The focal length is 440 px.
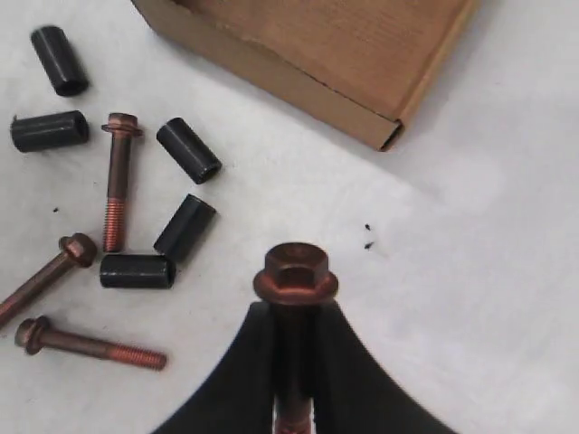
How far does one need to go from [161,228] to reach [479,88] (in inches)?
6.97

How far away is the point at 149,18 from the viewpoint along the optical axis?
0.21 metres

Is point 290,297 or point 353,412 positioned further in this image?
point 290,297

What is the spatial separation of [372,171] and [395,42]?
65mm

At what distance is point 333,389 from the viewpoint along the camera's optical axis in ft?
0.25

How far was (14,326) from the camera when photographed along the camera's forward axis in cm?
22.0

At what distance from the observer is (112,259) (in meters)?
0.22

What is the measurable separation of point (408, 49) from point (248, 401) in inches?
7.75

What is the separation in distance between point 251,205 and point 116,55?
10.0 cm

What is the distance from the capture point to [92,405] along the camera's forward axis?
22.1 centimetres

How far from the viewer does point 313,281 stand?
0.309 feet

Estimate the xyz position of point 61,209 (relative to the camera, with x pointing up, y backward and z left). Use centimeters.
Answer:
(-0.6, -22.0, 11.3)

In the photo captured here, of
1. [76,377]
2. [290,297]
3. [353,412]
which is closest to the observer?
[353,412]

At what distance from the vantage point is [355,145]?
22.7cm

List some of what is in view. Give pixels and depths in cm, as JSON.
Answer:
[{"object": "box", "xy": [317, 54], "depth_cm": 22.2}]

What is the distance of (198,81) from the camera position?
22.3 cm

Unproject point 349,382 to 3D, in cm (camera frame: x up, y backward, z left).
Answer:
(-3.3, -7.9, -1.0)

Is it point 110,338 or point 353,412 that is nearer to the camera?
point 353,412
